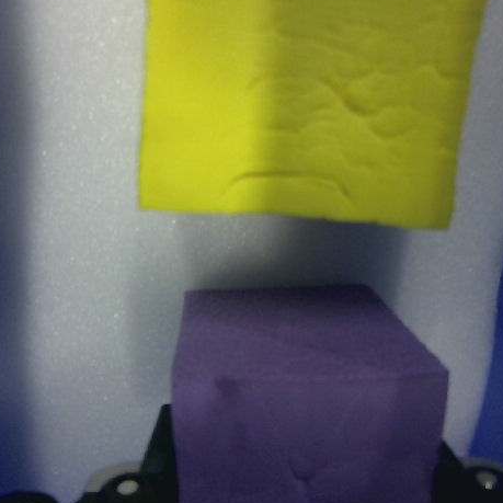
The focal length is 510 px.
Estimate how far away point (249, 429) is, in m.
0.109
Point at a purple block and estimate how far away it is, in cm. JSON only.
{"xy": [307, 388], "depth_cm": 10.7}
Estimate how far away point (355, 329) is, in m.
0.130
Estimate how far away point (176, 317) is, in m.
0.161
